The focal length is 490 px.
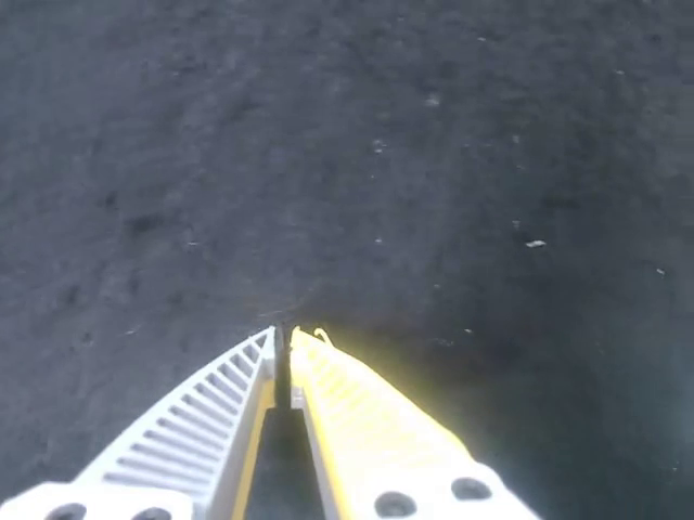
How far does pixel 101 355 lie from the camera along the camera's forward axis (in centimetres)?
13.1

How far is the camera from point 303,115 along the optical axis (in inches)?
5.54

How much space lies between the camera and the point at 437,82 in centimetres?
14.2

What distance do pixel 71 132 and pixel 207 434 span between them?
9.8 cm

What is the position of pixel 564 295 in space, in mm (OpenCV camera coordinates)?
(60, 11, 129)

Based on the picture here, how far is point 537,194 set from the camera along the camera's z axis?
0.137 m

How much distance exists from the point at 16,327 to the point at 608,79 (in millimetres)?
180

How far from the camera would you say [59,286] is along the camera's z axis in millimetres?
135

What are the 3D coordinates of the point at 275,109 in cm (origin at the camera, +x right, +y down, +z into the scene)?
(-1.7, -4.1, 14.1)

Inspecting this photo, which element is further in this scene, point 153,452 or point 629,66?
point 629,66

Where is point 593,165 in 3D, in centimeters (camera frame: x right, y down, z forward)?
(7.4, -2.5, 14.0)

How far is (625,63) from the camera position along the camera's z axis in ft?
0.473

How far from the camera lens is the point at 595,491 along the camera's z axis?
0.403 ft

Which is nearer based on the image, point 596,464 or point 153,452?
point 153,452

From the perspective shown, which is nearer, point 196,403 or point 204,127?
point 196,403

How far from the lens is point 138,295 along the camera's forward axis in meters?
0.134

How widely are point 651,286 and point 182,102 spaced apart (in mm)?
141

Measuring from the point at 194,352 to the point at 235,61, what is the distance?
83mm

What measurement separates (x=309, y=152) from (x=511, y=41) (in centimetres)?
6.7

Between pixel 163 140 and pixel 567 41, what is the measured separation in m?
0.120

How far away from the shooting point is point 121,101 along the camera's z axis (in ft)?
0.459
